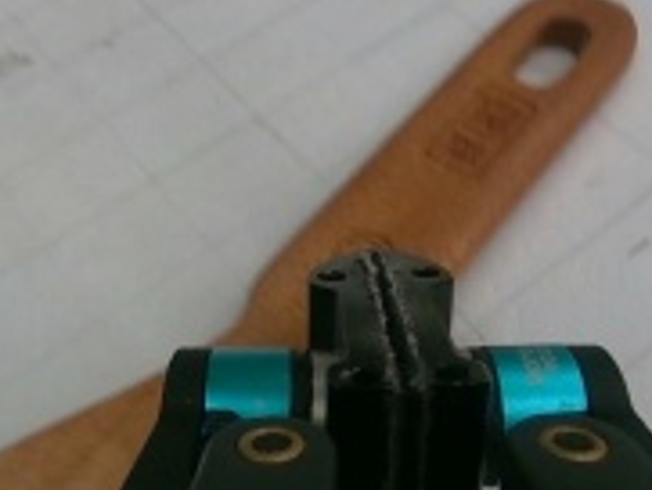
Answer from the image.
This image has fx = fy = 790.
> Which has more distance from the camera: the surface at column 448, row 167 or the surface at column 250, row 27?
surface at column 250, row 27
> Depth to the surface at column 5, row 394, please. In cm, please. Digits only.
12.1
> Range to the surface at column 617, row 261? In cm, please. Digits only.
13.2
